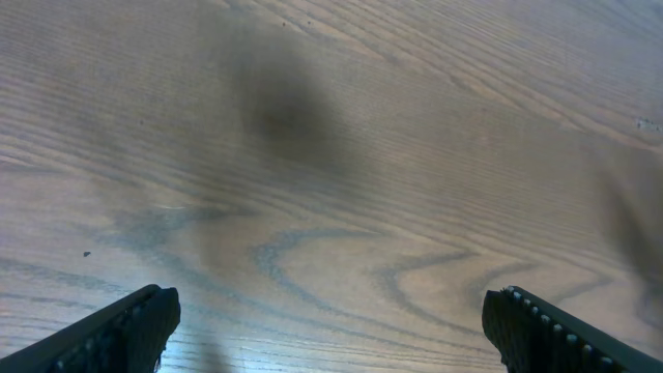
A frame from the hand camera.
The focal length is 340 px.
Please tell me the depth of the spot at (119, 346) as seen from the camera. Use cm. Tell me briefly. The distance from the camera to the spot at (119, 346) is 7.5 cm.
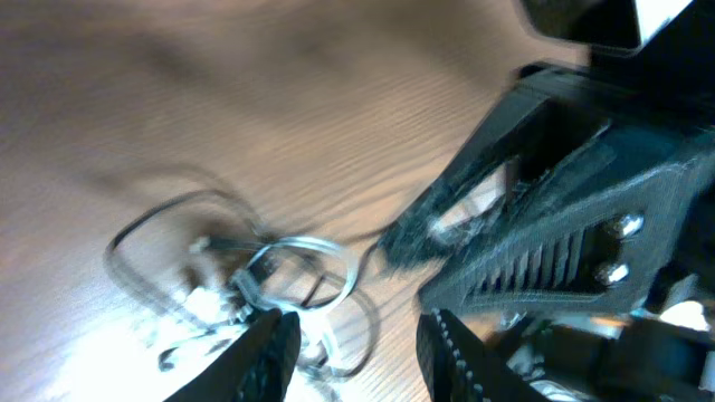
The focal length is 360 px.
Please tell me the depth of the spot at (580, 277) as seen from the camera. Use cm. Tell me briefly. The distance from the camera to the spot at (580, 277) is 11.5 cm.
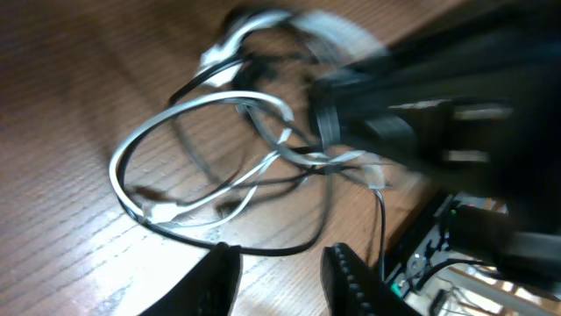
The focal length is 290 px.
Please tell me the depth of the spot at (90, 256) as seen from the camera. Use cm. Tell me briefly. The distance from the camera to the spot at (90, 256) is 17.2 cm.
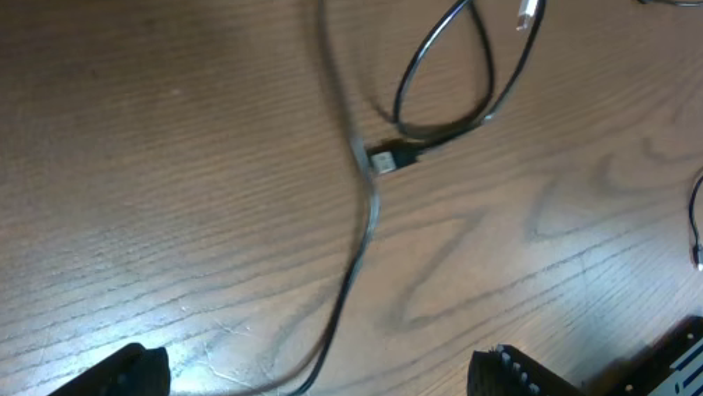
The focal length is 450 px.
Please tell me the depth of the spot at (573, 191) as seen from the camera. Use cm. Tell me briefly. The distance from the camera to the spot at (573, 191) is 39.3 cm.
